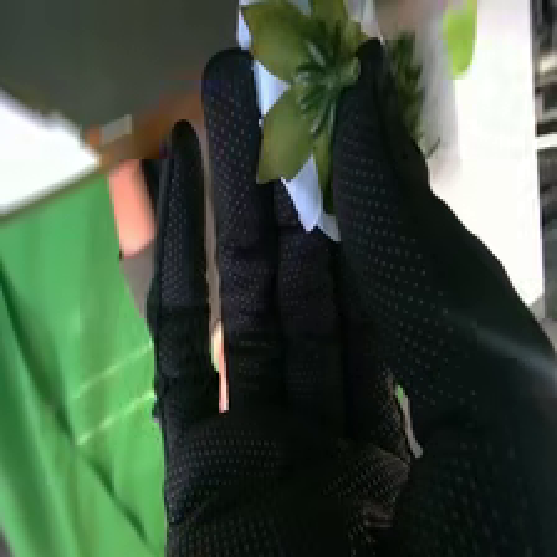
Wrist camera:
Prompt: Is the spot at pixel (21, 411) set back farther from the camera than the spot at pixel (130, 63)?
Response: Yes.

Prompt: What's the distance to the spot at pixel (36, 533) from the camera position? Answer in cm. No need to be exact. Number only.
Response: 117

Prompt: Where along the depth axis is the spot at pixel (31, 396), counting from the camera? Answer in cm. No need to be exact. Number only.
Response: 112

